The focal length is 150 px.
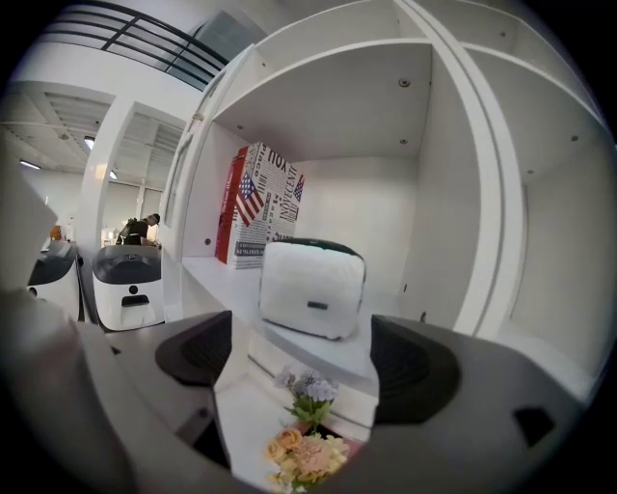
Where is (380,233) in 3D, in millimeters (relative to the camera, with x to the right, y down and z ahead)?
(164, -26, 287)

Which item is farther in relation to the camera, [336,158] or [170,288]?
[170,288]

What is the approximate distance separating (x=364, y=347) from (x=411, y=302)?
0.316 ft

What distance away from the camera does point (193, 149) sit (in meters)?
0.232

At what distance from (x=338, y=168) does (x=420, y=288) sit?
1.055ft

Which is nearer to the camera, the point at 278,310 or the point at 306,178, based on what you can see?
the point at 278,310

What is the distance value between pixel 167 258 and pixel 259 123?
52.8cm

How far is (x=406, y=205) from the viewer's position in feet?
0.850

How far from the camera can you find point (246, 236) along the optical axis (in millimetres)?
272

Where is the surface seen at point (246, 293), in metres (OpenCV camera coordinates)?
(-0.076, 0.064, 0.185)

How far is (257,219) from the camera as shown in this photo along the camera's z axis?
28.8cm

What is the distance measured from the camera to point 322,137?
272 millimetres

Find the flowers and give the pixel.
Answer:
(307, 443)

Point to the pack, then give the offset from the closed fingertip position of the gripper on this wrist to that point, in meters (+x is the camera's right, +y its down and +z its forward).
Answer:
[313, 287], offset (0.016, -0.020, 0.009)

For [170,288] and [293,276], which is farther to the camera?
[170,288]

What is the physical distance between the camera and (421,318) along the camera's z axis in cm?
10.8

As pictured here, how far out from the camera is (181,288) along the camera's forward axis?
260mm

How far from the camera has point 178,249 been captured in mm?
246

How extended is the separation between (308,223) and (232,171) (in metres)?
0.222
